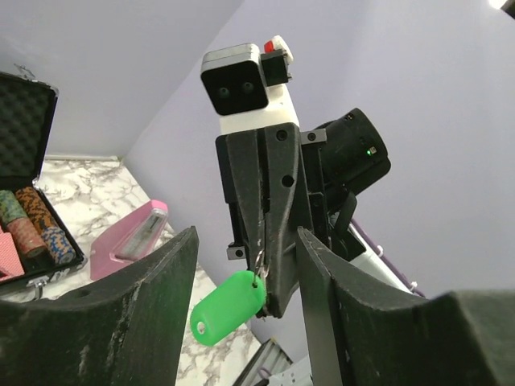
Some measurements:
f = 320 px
The distance from the camera to the green tag located at (238, 297) is 15 cm.
